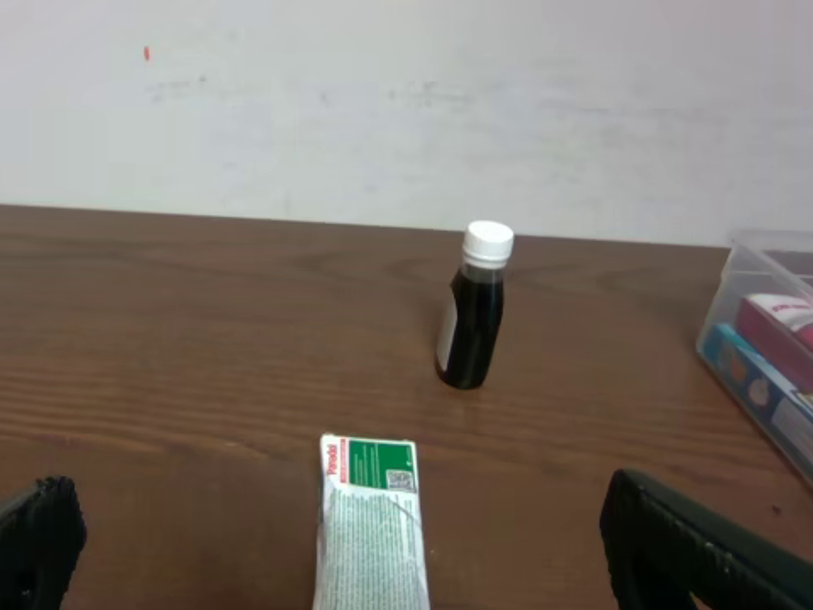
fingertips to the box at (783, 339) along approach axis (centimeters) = 24.6
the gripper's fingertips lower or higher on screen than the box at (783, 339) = lower
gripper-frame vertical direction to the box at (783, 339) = down
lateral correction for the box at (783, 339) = right
